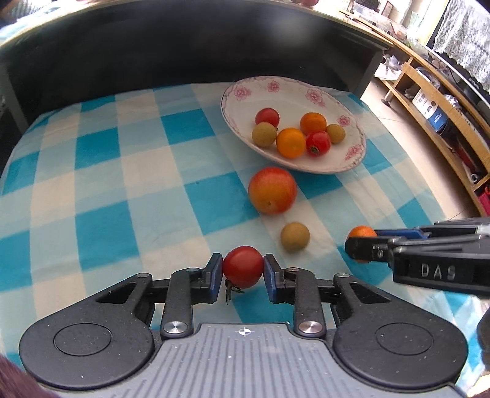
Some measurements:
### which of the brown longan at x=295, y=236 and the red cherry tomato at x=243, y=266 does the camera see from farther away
brown longan

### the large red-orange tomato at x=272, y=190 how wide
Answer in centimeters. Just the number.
4.2

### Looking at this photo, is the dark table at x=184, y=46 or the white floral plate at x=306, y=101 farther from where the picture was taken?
white floral plate

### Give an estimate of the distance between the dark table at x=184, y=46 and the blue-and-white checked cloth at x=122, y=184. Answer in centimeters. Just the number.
19.5

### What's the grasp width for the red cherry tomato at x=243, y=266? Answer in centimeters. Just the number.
2.6

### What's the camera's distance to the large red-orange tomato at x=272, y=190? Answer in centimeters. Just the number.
18.5

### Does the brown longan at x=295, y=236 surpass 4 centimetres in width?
no

